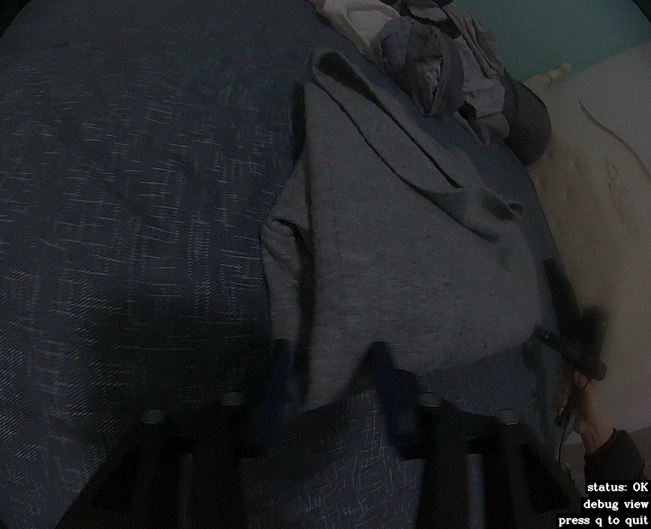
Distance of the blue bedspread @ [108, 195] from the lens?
about 0.097 m
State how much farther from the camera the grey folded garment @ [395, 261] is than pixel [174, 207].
about 0.037 m
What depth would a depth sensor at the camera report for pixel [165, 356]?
about 0.098 m
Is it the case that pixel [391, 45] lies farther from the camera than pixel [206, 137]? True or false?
true
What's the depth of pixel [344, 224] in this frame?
about 0.143 m
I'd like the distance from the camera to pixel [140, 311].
about 0.097 m
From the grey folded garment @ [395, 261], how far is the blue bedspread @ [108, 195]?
about 0.163 m
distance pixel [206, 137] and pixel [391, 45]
about 0.384 m
